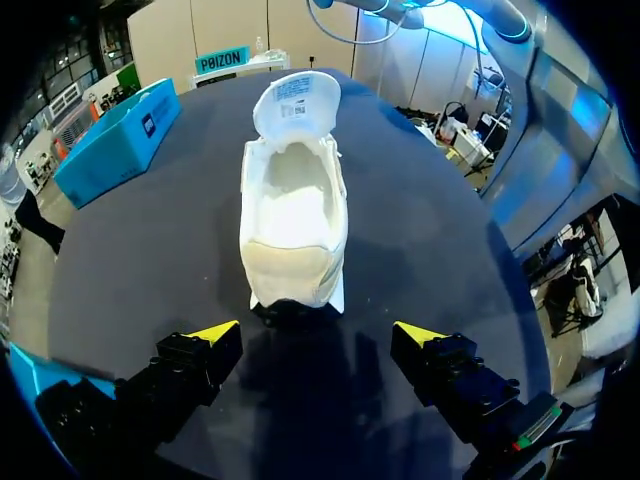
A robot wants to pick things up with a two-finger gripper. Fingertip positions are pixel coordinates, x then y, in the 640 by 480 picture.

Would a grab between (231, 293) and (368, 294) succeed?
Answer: No

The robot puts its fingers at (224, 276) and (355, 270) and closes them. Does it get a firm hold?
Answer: No

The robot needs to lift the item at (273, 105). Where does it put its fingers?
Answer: [[240, 210], [347, 212]]

